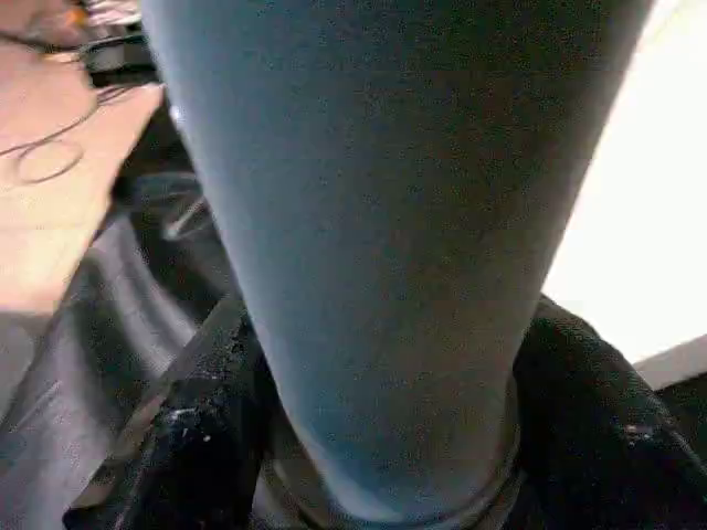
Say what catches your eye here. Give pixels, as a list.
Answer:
- leg [387,221]

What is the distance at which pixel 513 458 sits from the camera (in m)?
0.08
